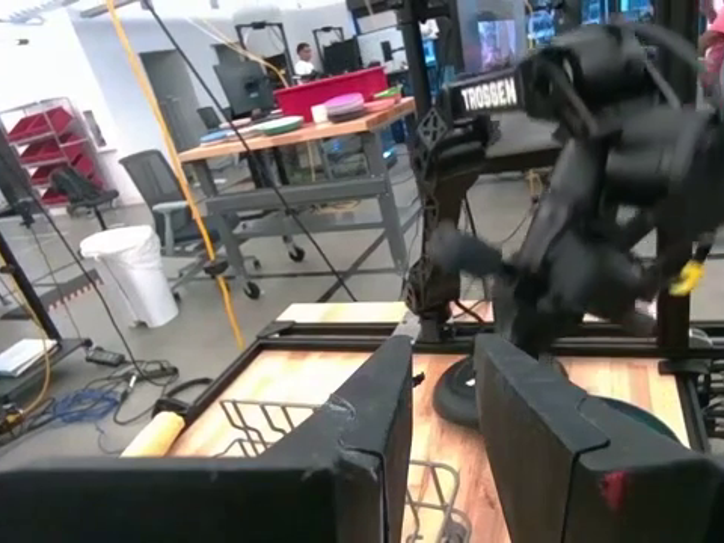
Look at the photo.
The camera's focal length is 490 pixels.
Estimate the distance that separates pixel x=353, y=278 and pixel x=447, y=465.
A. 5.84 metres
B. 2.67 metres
B. 2.67 metres
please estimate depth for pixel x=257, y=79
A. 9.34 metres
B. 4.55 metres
B. 4.55 metres
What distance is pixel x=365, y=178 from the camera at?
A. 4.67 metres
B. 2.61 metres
B. 2.61 metres
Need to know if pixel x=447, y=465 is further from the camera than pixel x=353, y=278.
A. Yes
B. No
B. No
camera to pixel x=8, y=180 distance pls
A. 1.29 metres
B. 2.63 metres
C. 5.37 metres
B. 2.63 metres
